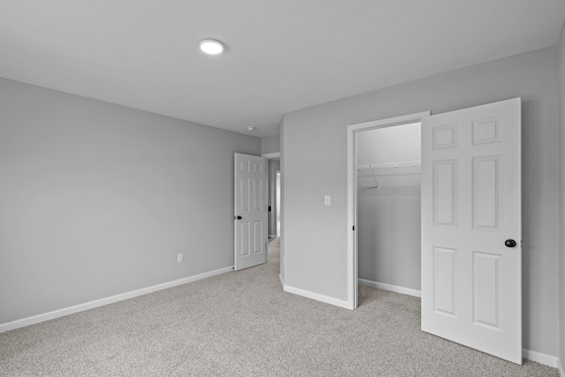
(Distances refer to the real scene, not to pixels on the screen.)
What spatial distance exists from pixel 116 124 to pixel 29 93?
0.87 metres

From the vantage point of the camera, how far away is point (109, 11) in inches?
70.5

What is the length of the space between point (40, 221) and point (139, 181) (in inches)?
45.5

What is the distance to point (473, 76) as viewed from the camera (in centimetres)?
269

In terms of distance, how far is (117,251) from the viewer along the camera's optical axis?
356cm

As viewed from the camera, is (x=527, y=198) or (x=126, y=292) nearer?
(x=527, y=198)

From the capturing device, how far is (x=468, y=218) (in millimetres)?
2558

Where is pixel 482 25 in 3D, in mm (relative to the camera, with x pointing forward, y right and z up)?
(2087, 1317, 1071)

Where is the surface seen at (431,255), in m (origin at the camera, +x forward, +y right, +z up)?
(2.75, 1.34, -0.61)

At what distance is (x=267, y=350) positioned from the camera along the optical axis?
2423 millimetres

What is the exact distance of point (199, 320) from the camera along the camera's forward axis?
298cm

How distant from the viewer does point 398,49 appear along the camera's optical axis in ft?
7.79

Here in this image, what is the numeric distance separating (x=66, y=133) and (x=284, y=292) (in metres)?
3.18

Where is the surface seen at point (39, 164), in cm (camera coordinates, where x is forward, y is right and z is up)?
(294, -249, 25)

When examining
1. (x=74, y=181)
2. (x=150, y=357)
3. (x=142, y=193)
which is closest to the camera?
(x=150, y=357)

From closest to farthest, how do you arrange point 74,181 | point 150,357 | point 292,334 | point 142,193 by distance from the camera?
point 150,357, point 292,334, point 74,181, point 142,193

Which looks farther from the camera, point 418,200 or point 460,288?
point 418,200

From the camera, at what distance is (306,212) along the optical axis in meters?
3.82

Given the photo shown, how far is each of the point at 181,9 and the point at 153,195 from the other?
107 inches

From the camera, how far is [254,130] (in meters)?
5.08

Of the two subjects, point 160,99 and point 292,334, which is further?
point 160,99

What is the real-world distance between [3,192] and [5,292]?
0.95 meters

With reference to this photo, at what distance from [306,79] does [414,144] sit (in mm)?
1936
